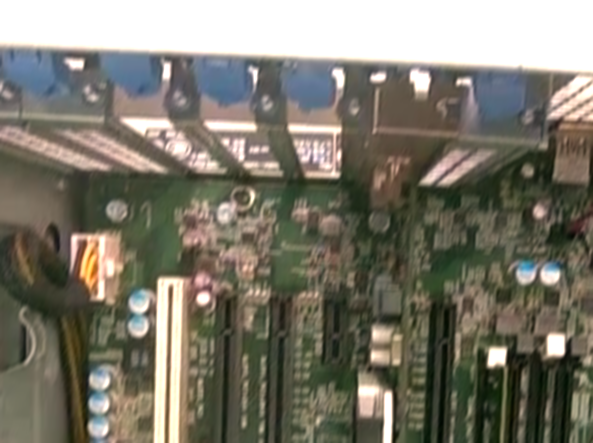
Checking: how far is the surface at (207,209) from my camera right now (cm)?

29 centimetres

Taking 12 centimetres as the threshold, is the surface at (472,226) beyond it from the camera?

Yes

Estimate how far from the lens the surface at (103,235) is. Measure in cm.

29 centimetres

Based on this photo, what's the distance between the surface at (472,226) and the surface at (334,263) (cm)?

6 centimetres

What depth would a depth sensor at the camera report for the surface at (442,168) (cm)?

23 centimetres

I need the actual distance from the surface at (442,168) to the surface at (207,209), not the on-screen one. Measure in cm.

10 centimetres

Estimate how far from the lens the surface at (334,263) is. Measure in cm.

28 centimetres

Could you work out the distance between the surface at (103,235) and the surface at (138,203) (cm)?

2 centimetres

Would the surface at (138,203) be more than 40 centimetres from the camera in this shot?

No

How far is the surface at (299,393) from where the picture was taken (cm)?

28 centimetres

